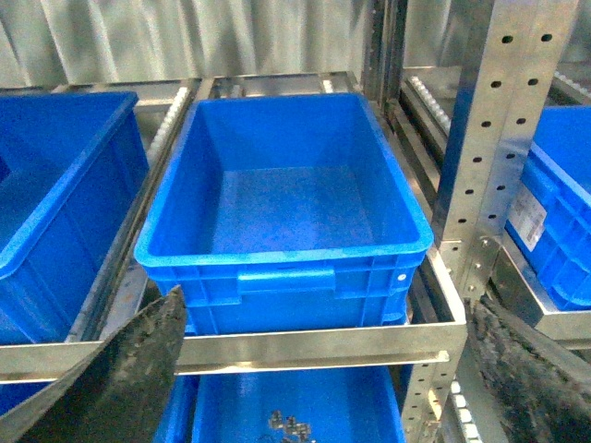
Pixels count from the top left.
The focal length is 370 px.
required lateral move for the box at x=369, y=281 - right
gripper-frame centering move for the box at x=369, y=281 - right: 7.5 centimetres, down: 19.3 centimetres
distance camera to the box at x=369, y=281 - 41.5 centimetres
